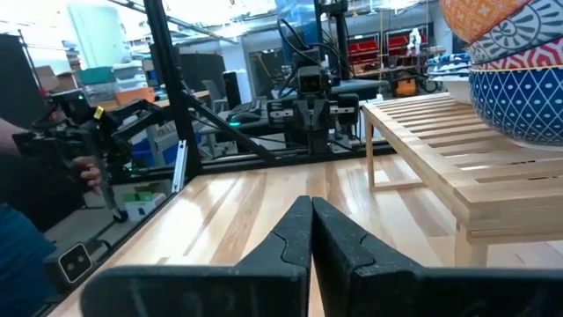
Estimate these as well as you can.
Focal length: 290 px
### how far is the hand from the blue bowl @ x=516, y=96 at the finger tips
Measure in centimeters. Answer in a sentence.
The separation between the fingertips and the blue bowl @ x=516, y=96 measures 18.8 cm.

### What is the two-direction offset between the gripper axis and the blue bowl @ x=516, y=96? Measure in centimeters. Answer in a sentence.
It's 15.2 cm to the right and 2.7 cm up in the gripper's frame.

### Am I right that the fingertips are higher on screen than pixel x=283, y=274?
Yes.

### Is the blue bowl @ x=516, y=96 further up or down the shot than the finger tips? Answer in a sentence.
The blue bowl @ x=516, y=96 is further up in the shot.

